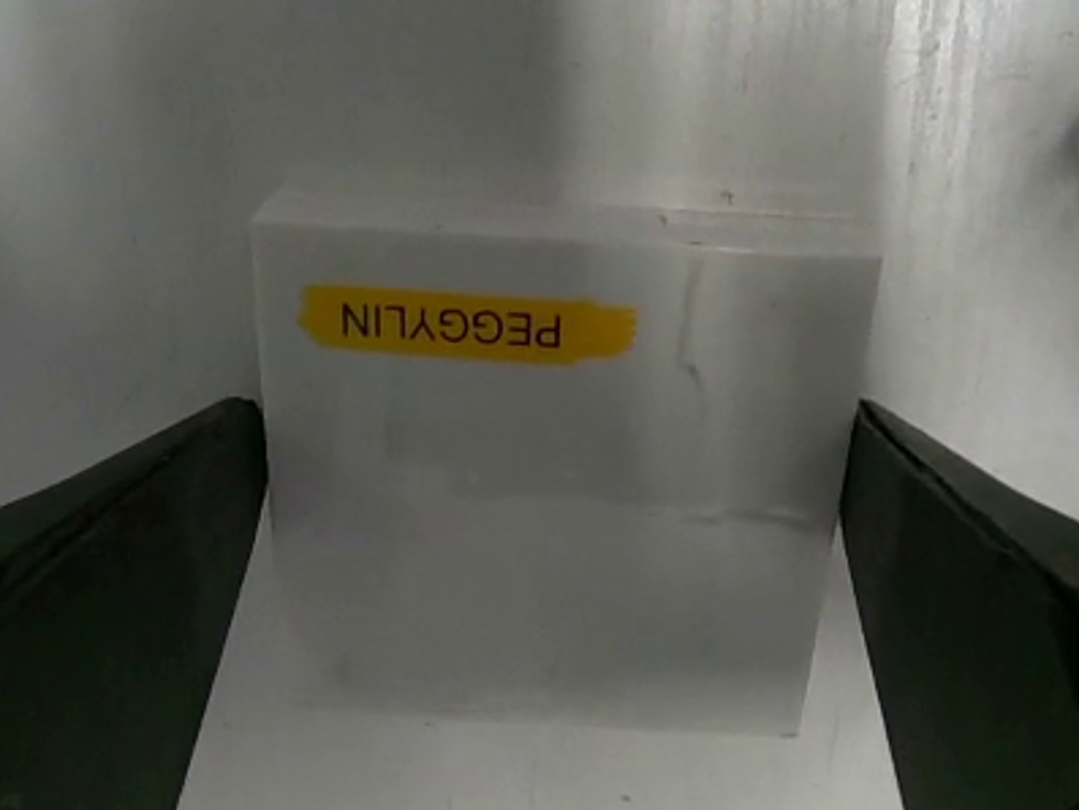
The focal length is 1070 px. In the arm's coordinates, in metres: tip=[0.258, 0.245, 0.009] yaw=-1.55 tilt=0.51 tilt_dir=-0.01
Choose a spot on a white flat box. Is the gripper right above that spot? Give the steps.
White flat box: at (645, 561)
Going straight down, the gripper lands at: (548, 423)
Offset right in the image: about 0.013 m
Offset up in the image: about -0.014 m
Image right, in the arm's axes = (cos(yaw), sin(yaw)) = (cos(-1.55), sin(-1.55)) = (0.021, -1.000)
Image up, in the arm's axes = (-sin(yaw), cos(yaw)) = (1.000, 0.021)
Move = offset right * image right + offset up * image up = 0.013 * (0.021, -1.000) + (-0.014) * (1.000, 0.021) = (-0.014, -0.013) m
Goal = tip + move = (0.258, 0.245) + (-0.014, -0.013) = (0.244, 0.232) m
Distance to move = sqrt((-0.014)^2 + (-0.013)^2) = 0.019 m
Lined up (within 0.02 m)? 0.019 < 0.02, so yes
